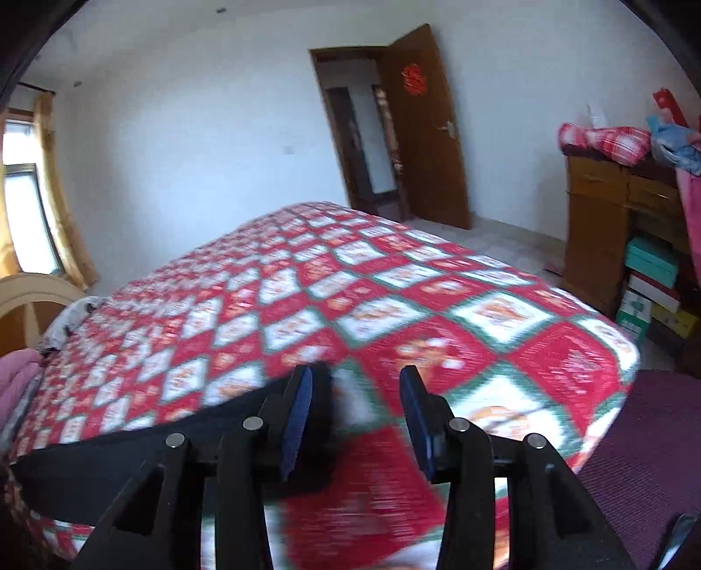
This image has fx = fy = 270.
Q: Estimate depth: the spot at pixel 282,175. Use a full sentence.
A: The spot at pixel 282,175 lies at roughly 2.20 meters from the camera.
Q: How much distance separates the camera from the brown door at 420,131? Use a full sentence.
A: From the viewpoint of this photo, the brown door at 420,131 is 2.17 meters away.
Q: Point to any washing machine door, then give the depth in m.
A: I don't see the washing machine door anywhere in the frame.
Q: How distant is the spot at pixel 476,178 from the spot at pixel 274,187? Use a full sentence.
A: The 3D distance between the spot at pixel 274,187 and the spot at pixel 476,178 comes to 1.79 meters.
